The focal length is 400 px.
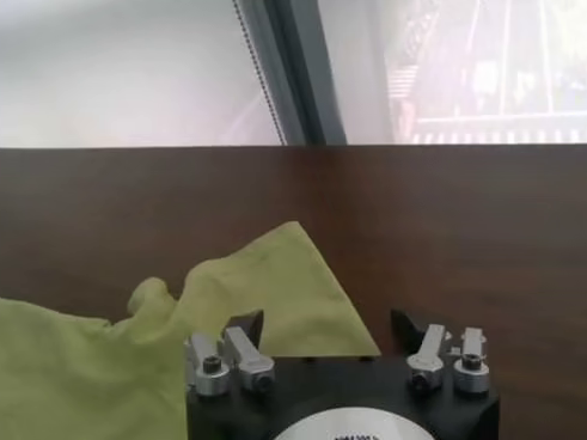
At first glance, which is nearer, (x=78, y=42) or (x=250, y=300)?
(x=250, y=300)

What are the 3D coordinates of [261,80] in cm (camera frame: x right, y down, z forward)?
(-4.6, -20.2, 57.8)

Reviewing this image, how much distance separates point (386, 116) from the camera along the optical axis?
22.18 inches

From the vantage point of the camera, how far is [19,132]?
2.715ft

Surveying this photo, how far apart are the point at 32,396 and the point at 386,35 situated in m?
0.509

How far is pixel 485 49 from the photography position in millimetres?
463

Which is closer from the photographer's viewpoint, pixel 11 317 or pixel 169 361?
pixel 169 361

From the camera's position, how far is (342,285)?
0.269 m

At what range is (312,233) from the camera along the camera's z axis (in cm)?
31.7

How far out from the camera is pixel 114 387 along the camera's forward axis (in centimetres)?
24.9

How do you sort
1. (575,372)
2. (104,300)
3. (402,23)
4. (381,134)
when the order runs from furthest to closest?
1. (381,134)
2. (402,23)
3. (104,300)
4. (575,372)

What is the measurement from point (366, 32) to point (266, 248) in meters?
0.340

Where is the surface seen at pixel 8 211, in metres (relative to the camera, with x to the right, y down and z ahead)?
(-0.346, -0.011, 0.490)

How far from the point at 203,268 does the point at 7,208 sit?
34.8cm

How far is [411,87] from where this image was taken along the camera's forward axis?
1.722 feet

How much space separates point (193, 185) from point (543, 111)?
0.438 metres

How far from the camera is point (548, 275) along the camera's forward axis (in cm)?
23.2

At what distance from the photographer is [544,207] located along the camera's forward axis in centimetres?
27.5

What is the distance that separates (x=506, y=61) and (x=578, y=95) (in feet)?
0.311

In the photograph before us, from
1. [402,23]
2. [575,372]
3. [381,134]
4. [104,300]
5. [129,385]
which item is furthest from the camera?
[381,134]

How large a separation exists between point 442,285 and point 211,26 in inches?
18.77

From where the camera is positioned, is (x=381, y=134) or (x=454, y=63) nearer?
(x=454, y=63)

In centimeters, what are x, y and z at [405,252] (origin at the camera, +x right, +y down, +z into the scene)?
(8.0, 2.3, 27.6)
